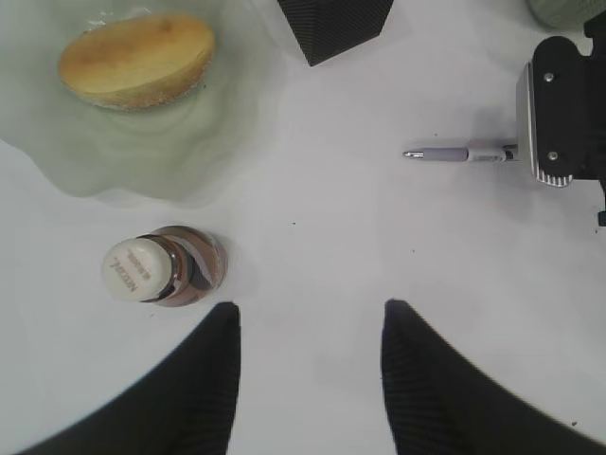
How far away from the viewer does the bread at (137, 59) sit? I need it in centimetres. 34.6
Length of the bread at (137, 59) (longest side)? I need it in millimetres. 113
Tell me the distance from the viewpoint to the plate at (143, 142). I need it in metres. 0.401
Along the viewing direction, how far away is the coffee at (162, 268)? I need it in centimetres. 24.5
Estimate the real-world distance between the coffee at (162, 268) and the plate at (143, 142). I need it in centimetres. 19.0
